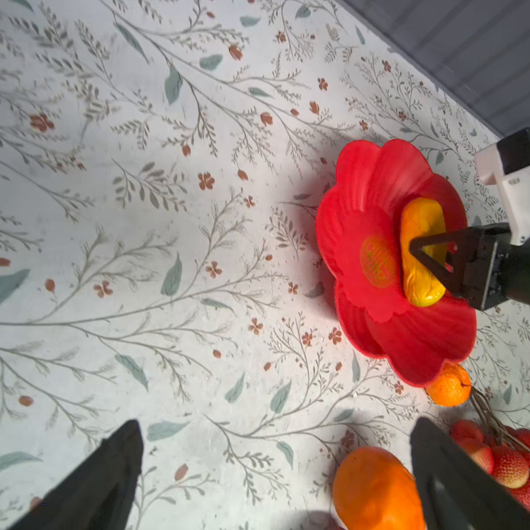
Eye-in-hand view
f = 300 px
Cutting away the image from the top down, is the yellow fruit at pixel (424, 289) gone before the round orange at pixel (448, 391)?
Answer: Yes.
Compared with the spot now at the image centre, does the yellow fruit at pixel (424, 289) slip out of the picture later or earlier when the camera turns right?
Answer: Later.
